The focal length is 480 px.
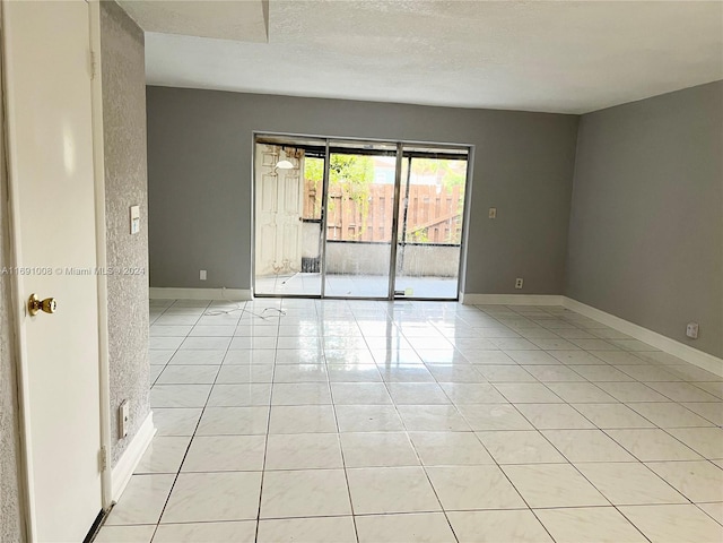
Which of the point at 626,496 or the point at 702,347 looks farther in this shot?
the point at 702,347

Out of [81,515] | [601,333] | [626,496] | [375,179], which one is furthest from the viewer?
[375,179]

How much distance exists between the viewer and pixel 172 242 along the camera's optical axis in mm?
5566

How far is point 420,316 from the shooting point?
543cm

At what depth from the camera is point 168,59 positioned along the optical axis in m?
4.06

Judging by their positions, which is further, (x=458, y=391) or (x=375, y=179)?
(x=375, y=179)

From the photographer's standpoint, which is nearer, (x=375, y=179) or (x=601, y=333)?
(x=601, y=333)

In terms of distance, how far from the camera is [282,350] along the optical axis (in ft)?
13.2

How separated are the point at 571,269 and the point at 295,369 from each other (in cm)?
400

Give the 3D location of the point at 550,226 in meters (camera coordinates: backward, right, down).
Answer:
(-6.04, 2.36, -0.56)

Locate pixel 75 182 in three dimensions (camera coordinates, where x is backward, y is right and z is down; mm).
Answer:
(-1607, -952, -295)

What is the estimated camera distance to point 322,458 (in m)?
2.40

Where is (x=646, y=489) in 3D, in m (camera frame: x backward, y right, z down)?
(-2.25, 1.33, 1.01)

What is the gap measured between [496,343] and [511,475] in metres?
2.23

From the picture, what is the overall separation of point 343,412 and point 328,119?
3.70 metres

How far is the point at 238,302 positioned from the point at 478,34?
3844 mm

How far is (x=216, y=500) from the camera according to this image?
205cm

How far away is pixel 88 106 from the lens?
1702 mm

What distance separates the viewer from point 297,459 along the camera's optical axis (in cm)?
238

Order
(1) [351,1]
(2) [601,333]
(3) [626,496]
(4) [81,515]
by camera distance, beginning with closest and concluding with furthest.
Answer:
(4) [81,515], (3) [626,496], (1) [351,1], (2) [601,333]

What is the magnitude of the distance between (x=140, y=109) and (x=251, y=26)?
64 centimetres

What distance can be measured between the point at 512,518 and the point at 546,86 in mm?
3804

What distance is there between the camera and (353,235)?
6.11 meters
